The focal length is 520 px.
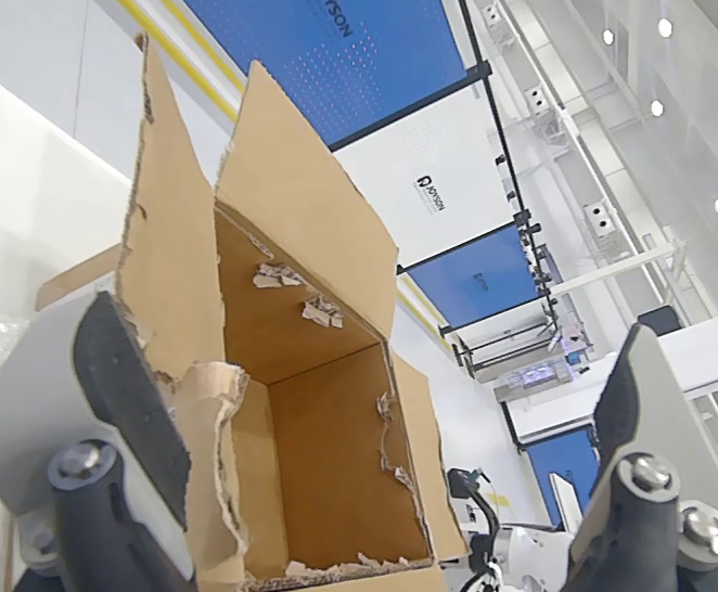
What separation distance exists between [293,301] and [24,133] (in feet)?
0.865

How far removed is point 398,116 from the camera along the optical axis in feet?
9.022

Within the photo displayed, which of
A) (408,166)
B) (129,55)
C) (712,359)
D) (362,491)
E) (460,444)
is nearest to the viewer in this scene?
(362,491)

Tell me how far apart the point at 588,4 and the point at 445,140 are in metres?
8.189

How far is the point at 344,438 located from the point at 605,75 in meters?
10.063

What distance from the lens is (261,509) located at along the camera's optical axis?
1.723 ft

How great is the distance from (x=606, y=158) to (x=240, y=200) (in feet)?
31.030

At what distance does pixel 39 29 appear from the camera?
4.820 ft

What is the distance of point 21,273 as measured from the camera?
0.384 m

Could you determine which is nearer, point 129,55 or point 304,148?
point 304,148

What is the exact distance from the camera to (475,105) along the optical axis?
2.747 metres

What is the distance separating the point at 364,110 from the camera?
8.856 feet

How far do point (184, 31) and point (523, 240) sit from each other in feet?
8.946

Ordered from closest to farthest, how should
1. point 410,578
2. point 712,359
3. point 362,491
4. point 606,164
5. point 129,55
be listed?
1. point 410,578
2. point 362,491
3. point 129,55
4. point 712,359
5. point 606,164

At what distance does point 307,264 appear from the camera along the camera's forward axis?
17.50 inches

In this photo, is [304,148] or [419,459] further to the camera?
[419,459]

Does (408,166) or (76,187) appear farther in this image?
(408,166)

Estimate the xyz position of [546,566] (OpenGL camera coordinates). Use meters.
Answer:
(0.240, -0.347, -0.639)

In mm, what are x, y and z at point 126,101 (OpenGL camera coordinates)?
(-780, 654, -1755)

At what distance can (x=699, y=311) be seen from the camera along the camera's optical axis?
7622mm

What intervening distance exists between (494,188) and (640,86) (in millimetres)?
6950

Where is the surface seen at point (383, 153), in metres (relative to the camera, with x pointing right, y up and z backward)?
(0.144, 0.813, -2.971)

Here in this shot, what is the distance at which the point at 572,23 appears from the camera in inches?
357.65
